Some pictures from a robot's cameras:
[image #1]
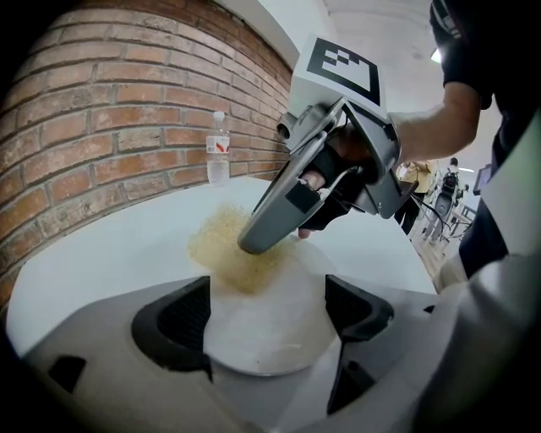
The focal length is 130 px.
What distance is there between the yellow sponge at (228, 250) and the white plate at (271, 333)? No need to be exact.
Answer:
Straight line: 8 cm.
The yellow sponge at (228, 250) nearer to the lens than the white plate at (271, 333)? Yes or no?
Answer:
No.
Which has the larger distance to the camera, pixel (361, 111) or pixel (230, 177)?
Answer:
Pixel (230, 177) is further away.
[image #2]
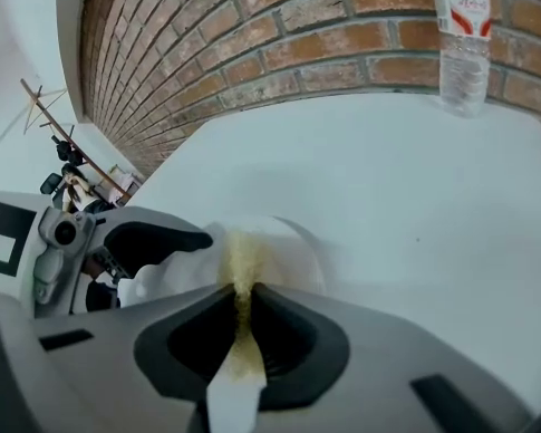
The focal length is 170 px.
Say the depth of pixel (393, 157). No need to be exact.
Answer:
I'd say 16 cm.
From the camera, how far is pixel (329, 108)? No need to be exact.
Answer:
Approximately 25 cm.
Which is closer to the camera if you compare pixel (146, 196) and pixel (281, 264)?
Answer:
That's pixel (281, 264).
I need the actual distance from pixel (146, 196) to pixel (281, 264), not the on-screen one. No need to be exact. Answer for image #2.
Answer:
Estimated: 34 cm.
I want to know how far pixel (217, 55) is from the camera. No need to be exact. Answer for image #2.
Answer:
It's 27 cm away.
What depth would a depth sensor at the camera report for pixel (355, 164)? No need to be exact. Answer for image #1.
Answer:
It's 10 cm away.
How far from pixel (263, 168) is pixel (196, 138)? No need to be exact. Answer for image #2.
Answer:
My estimate is 32 cm.
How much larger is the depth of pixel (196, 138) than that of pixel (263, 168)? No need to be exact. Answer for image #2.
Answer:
I'd say 19 cm.
